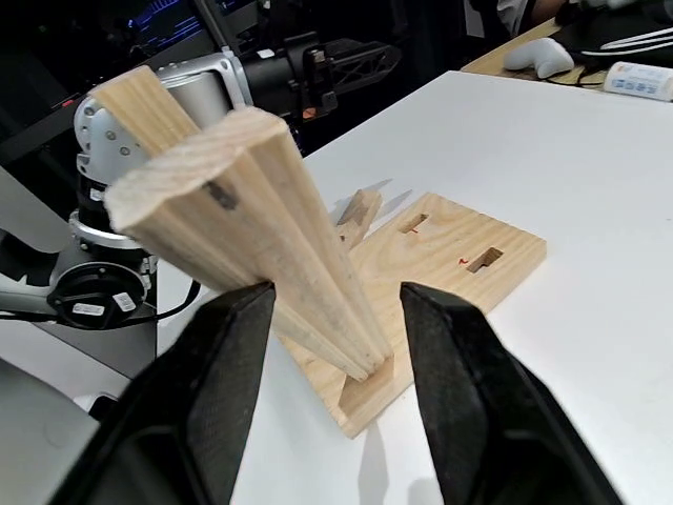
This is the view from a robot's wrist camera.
Input: Pick the nearer of point 624,57 and point 346,442.
1) point 624,57
2) point 346,442
Output: 2
Input: Report the depth value at point 621,114.
1) 0.392 meters
2) 0.618 meters
Output: 1
Input: Could you check if point 544,283 is closer to the camera than 0.1 meters?
1) No
2) Yes
Output: 1
Input: Check whether the distance from the camera to point 324,299 is below 0.057 meters.
1) No
2) Yes
Output: 1
Input: Is point 226,106 more than 0.5 meters from where the picture was taken?
1) Yes
2) No
Output: 2
Input: In the actual world, point 492,135 is how far from point 621,114?
1) 0.070 meters
2) 0.147 meters
3) 0.309 meters
Output: 2
Input: Range to point 492,135?
1) 0.462 meters
2) 0.833 meters
3) 1.502 meters
Output: 1
